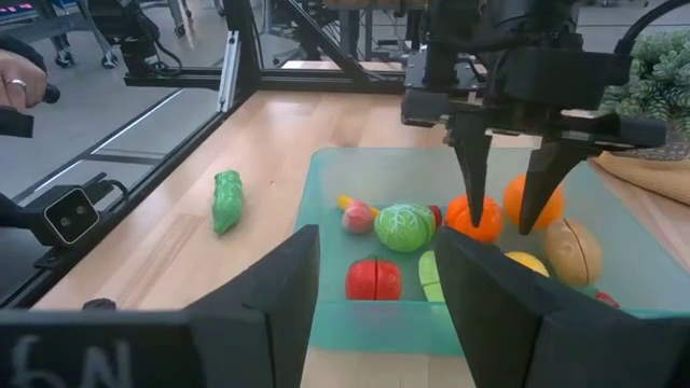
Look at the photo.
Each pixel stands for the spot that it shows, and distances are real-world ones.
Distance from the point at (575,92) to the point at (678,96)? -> Straight line: 23.2 cm.
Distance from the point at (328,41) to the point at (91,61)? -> Straight line: 462.8 cm.
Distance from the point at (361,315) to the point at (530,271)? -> Straight line: 15.7 cm.
